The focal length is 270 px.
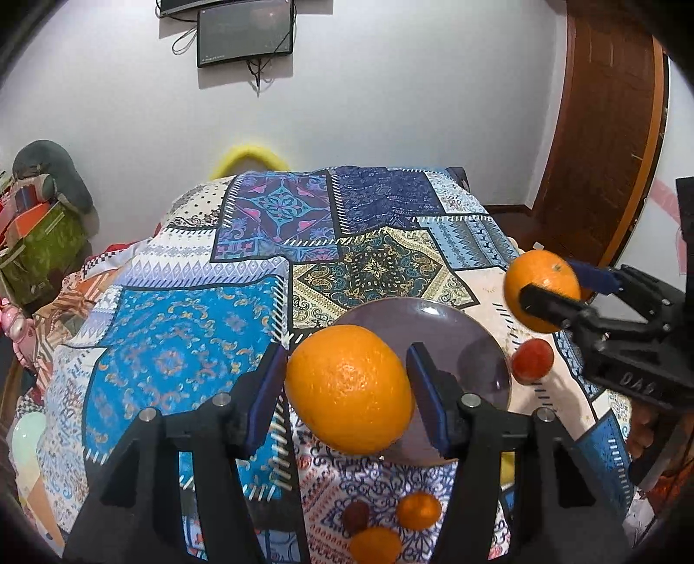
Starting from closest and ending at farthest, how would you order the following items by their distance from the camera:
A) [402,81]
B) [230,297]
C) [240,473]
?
[240,473]
[230,297]
[402,81]

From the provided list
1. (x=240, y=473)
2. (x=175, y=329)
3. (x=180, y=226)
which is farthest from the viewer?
(x=180, y=226)

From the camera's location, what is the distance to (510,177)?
1633mm

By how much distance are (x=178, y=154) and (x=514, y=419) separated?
1344 mm

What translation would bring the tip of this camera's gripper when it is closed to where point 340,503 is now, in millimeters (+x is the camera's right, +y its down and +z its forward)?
(-6, 141, 25)

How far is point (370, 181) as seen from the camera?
525mm

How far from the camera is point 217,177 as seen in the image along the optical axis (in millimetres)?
1061

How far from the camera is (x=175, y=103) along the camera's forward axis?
0.778 m

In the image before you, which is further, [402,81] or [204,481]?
[402,81]

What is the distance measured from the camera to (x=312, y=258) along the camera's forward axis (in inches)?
15.45

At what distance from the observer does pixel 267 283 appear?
31.9 cm

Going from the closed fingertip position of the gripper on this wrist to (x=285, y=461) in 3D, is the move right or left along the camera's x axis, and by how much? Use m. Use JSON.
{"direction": "left", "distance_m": 0.049}

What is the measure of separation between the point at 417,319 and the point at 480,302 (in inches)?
3.99

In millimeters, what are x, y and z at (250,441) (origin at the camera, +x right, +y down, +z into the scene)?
(-28, 47, 64)

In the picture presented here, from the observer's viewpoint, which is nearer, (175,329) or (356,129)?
(175,329)

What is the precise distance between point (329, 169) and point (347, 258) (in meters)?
0.291

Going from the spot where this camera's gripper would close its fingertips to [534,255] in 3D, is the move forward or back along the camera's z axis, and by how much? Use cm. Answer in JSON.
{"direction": "forward", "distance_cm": 1.9}

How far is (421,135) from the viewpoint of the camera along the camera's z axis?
1.253m

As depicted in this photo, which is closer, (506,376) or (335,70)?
(506,376)

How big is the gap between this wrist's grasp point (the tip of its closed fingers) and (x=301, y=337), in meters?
0.164

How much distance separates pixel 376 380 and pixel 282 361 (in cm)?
4.0

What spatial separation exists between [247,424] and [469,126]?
67.13 inches

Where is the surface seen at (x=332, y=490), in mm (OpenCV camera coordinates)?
(-13, 168, 164)

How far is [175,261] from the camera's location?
0.340 meters

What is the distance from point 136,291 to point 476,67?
1.739m

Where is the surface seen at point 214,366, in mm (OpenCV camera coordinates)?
(-135, 88, 235)

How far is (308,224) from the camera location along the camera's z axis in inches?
17.61
